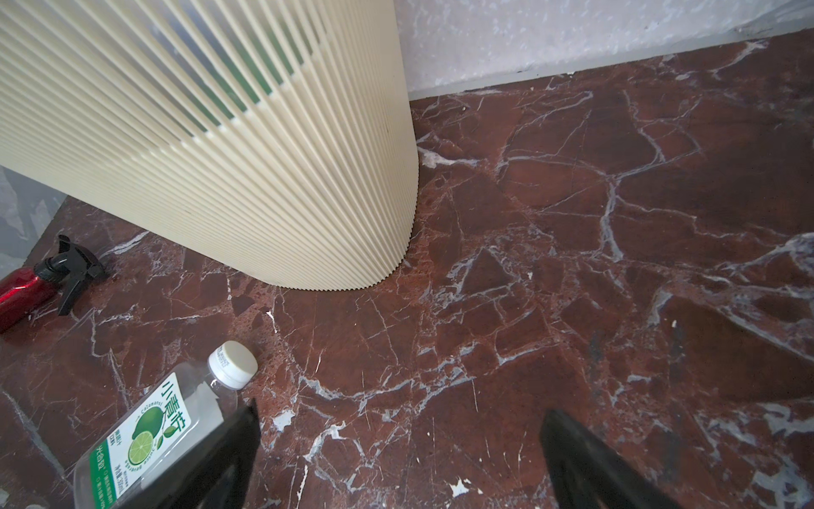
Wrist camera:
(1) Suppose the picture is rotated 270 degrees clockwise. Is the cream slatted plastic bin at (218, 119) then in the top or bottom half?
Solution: bottom
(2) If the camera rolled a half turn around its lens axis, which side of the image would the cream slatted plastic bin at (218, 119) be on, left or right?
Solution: right
